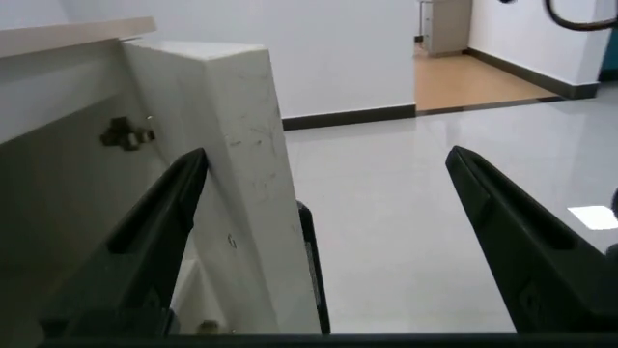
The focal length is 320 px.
Between the spot at (303,40) and the spot at (533,215), the one that lies farther from the camera is the spot at (303,40).
From the lens, the spot at (511,220) is about 9 cm away.
The distance between the lens and the spot at (504,271) is 9 cm.
From the viewpoint of this photo, the spot at (492,248) is 10 cm away.
The actual distance between the spot at (303,40) and the spot at (533,215) is close to 150 cm.
